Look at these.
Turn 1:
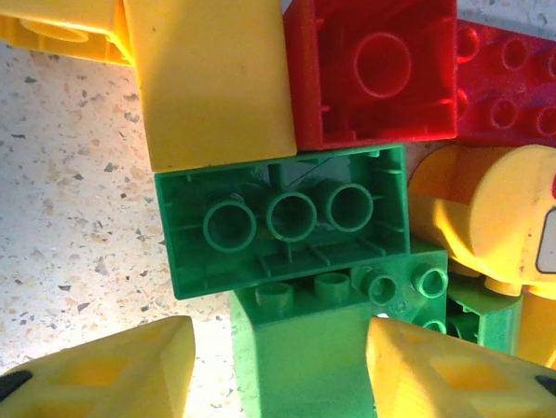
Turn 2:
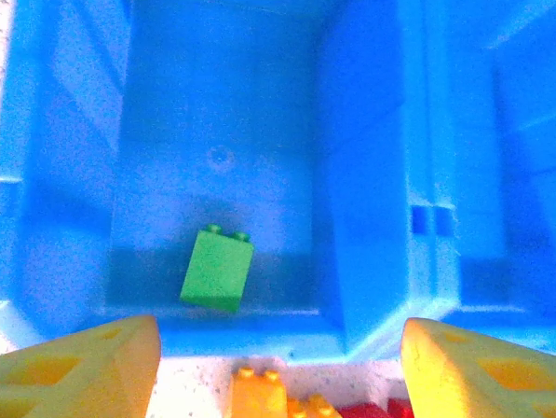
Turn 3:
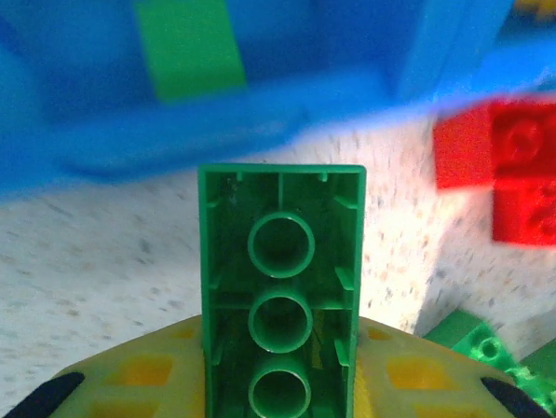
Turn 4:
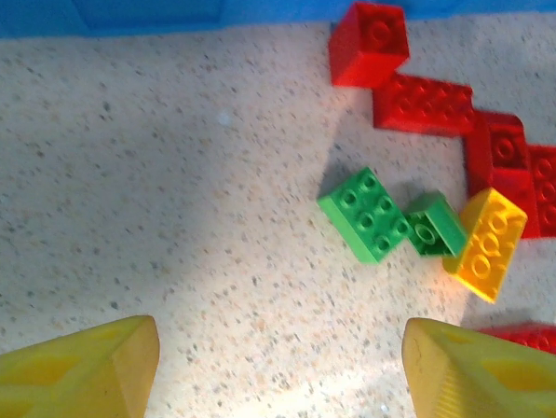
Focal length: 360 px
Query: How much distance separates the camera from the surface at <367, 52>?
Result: 0.195 meters
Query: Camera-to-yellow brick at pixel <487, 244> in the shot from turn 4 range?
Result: 0.226 meters
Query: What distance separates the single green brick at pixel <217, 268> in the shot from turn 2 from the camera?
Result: 0.194 meters
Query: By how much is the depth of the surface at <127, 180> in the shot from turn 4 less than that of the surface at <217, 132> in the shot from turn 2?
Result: 0.044 meters
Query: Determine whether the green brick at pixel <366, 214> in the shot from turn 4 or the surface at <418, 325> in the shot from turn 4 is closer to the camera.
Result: the surface at <418, 325> in the shot from turn 4
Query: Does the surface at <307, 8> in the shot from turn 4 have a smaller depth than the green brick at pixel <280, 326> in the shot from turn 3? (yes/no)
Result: no
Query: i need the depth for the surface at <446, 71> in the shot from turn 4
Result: 0.262 meters
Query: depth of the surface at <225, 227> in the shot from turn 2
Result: 0.229 meters
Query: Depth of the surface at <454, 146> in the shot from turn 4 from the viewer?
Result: 0.254 meters
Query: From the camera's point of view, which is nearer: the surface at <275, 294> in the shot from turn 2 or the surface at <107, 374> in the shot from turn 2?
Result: the surface at <107, 374> in the shot from turn 2
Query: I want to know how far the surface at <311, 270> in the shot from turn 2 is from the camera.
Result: 0.237 meters
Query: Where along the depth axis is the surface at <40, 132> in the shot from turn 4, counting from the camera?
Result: 0.184 meters
